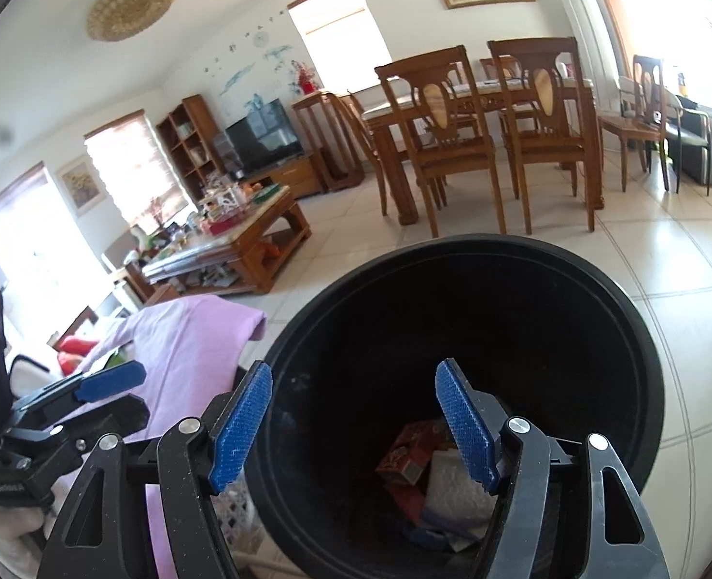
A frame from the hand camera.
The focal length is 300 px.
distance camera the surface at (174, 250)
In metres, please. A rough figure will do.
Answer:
Approx. 2.1 m.
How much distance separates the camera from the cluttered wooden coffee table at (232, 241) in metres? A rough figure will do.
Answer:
Approx. 1.7 m.
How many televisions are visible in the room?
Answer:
One television
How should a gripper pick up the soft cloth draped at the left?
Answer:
Pinch a fold of the fabric gently and lift it slowly so it doesn't snag.
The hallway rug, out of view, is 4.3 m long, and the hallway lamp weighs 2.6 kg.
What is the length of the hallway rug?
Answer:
4.3 m
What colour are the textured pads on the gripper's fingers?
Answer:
The pads are blue.
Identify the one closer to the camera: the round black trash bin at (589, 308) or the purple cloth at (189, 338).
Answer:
The round black trash bin.
